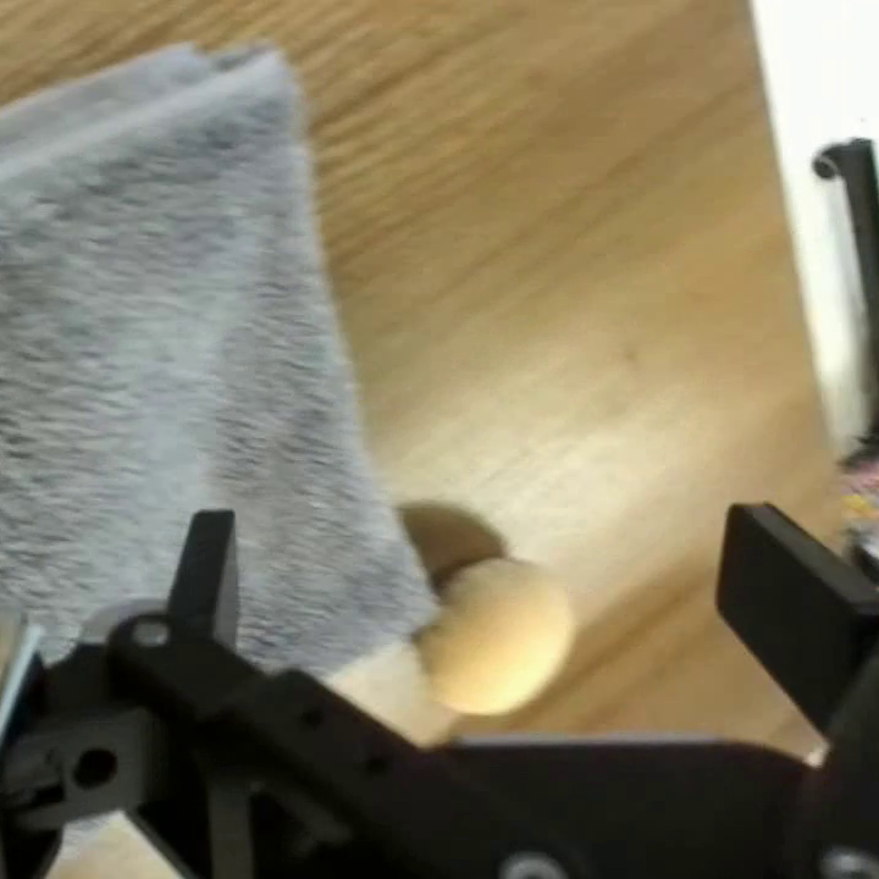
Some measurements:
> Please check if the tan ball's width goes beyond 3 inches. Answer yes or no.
No
